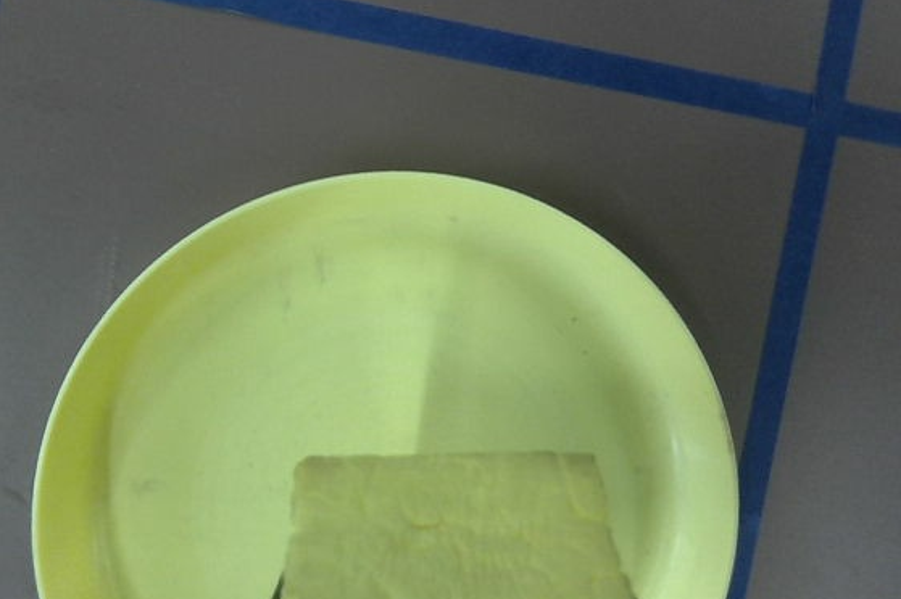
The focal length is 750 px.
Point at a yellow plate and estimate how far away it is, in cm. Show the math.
Pixel: (397, 311)
Edge pixels: (39, 465), (713, 384)
Size in pixels = √((713 - 39)² + (465 - 384)²) = 679 px
Physical size ≈ 17.8 cm
Depth = focal length · physical size / size in pixels = 750 · 17.8 / 679 = 19.7 cm
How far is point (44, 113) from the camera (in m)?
0.20
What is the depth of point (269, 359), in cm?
20.5
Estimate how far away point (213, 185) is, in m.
0.20
